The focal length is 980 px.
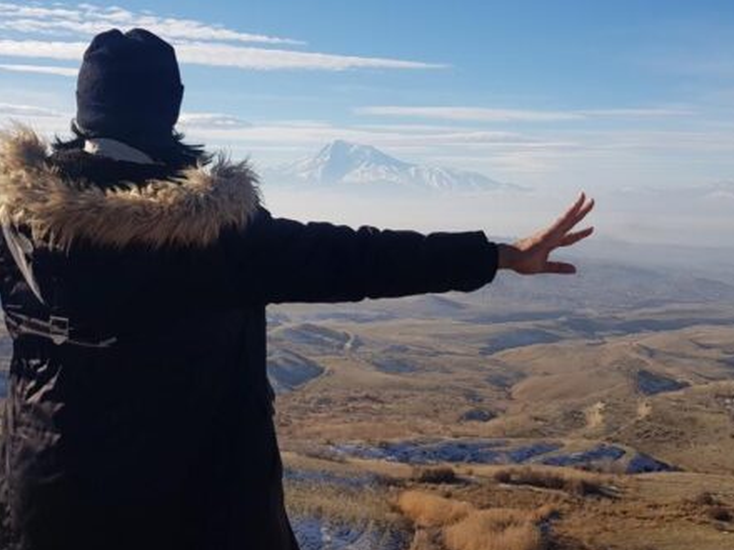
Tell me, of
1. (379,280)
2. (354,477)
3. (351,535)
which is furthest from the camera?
(354,477)

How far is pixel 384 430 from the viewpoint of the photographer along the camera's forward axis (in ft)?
134

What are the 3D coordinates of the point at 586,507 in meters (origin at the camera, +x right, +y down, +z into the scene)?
(3.77, 4.00, 17.04)

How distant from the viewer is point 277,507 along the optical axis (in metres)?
3.32

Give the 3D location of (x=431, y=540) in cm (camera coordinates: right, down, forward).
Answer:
(92, 383, 1424)

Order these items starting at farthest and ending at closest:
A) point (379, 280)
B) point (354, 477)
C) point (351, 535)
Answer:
point (354, 477) → point (351, 535) → point (379, 280)

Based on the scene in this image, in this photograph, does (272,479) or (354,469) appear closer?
(272,479)

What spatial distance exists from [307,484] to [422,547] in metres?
4.27

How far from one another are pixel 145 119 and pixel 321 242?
2.52 feet

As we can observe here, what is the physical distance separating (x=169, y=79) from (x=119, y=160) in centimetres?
32

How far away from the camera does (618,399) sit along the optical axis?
165 ft

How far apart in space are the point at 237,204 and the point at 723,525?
579 inches

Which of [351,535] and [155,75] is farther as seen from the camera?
[351,535]

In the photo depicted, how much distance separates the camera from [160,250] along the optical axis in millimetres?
2916

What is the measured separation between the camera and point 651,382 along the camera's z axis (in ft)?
246

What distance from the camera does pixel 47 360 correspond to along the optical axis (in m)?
3.04

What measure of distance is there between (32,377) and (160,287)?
57cm

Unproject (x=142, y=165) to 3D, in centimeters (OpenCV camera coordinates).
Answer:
(-72, -35, 314)

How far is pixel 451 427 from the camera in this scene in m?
46.7

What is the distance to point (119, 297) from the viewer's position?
2.92 metres

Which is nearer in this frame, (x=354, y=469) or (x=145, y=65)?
(x=145, y=65)

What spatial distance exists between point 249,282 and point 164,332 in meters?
0.29

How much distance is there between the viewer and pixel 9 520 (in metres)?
3.20
